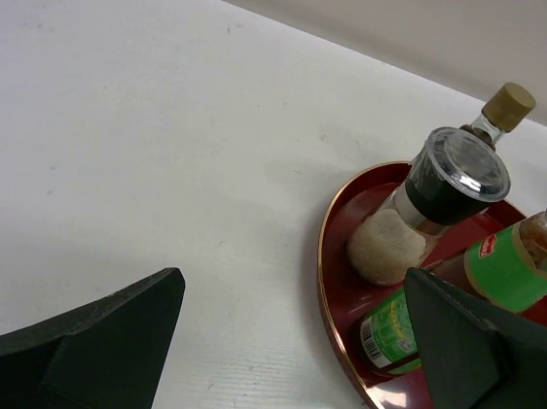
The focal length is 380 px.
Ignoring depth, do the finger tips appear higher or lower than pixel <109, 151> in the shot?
lower
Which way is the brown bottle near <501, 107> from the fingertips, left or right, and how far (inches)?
right by 6.0 inches
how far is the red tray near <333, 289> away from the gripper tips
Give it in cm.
approximately 16.9 centimeters
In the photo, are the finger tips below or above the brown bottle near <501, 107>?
below
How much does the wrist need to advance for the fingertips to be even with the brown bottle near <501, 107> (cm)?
approximately 17.0 centimeters
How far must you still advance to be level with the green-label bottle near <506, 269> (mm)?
approximately 17 millimeters
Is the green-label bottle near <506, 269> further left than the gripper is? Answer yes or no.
no
